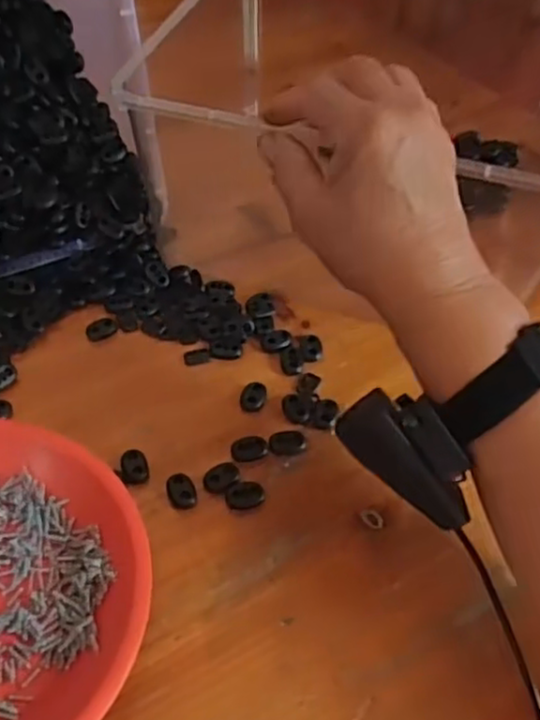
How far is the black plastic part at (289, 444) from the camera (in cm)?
42.1
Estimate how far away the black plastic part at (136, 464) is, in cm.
40.8
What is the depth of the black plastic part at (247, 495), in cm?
39.7
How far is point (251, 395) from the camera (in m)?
0.441
